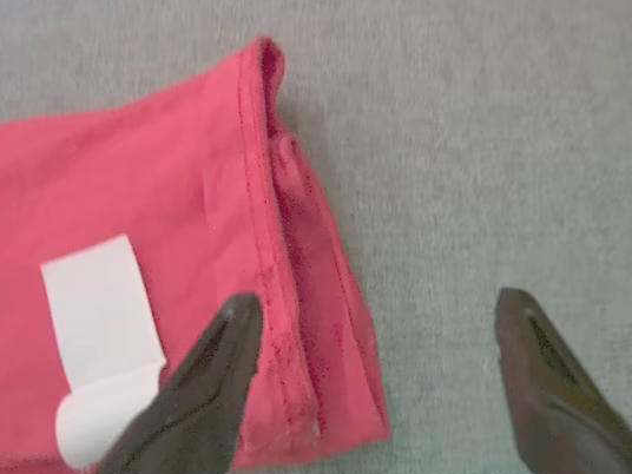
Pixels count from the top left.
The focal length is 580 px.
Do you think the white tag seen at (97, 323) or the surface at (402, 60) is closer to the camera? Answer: white tag seen at (97, 323)
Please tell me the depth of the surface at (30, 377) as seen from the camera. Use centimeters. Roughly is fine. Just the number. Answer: 15
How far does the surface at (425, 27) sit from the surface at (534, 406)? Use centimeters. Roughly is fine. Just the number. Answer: 16
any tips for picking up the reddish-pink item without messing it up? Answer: Grip all the layers at the folded edge together and lift slowly so it doesn't unfold.
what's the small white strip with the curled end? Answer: a blank white tag or label
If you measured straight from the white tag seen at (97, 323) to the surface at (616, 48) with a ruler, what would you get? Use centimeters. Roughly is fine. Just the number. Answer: 18
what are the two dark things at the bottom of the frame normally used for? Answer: They are gripper fingers, used for grasping and holding objects.
